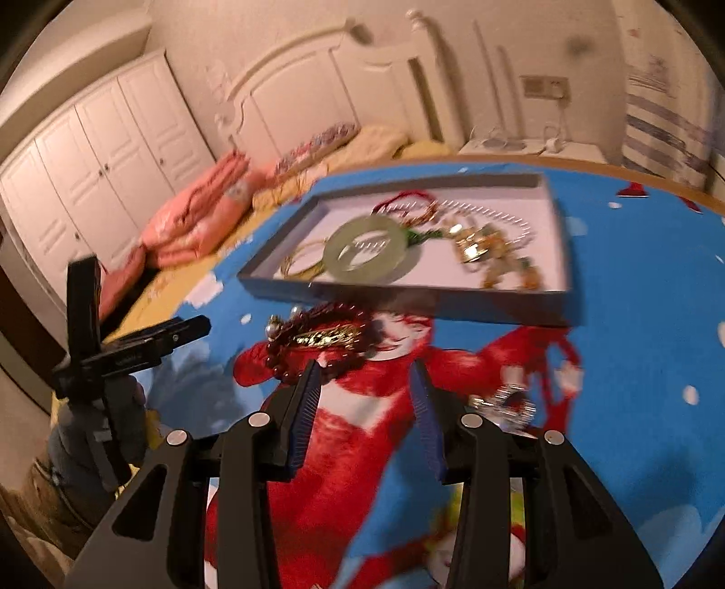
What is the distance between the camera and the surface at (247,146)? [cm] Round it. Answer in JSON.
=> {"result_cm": 154}
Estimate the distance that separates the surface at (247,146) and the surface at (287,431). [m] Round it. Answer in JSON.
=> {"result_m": 1.97}
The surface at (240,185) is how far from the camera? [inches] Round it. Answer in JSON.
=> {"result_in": 43}
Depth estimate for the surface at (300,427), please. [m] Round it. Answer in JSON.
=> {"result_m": 0.08}
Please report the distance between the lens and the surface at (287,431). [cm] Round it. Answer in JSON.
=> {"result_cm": 7}
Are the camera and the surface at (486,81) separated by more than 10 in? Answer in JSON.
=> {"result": true}
